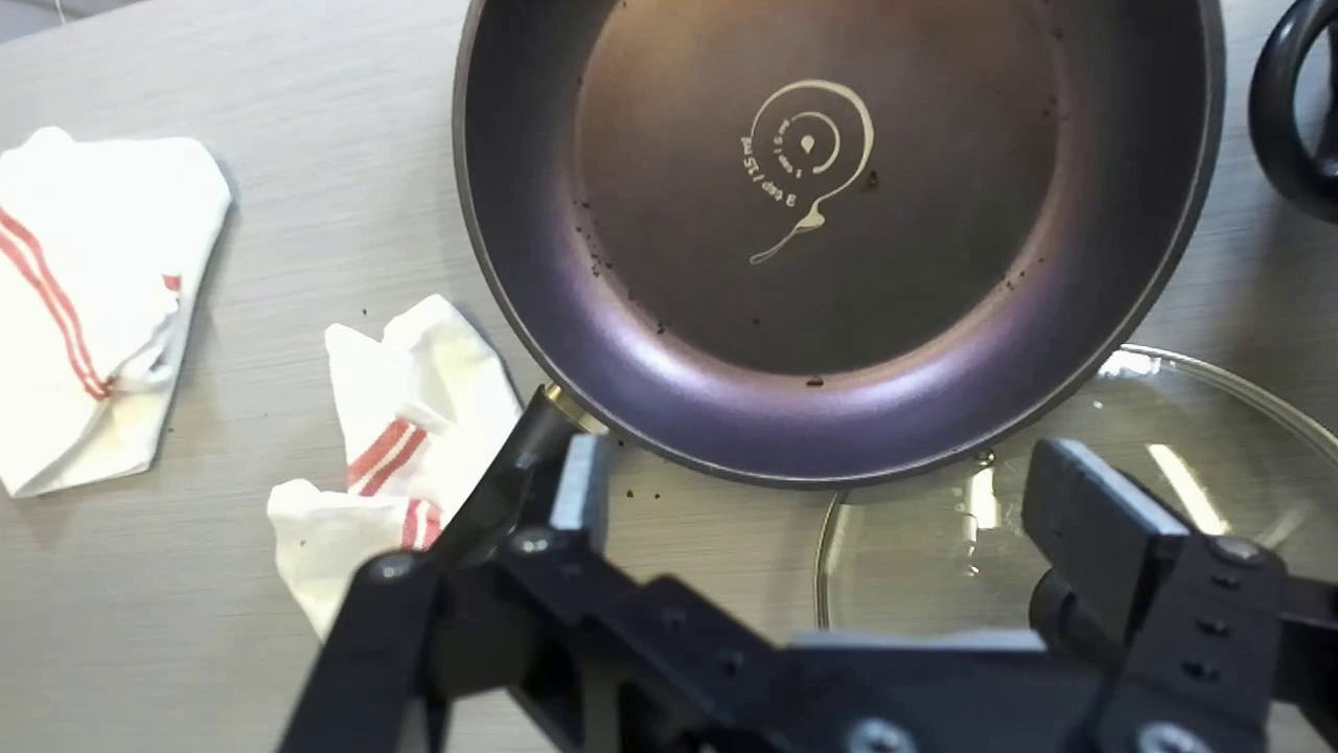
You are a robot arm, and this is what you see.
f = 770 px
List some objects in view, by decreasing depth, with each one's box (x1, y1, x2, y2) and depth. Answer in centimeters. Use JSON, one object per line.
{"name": "white cloth with red stripes", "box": [0, 128, 232, 498], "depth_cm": 48.3}
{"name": "white cloth with red stripes", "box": [268, 296, 521, 639], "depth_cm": 42.5}
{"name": "glass lid", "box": [816, 345, 1338, 636], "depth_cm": 40.0}
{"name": "black frying pan", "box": [454, 0, 1223, 486], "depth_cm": 38.5}
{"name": "black pot handle", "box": [431, 385, 585, 567], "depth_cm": 38.4}
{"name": "black pot handle", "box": [1249, 0, 1338, 223], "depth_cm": 24.3}

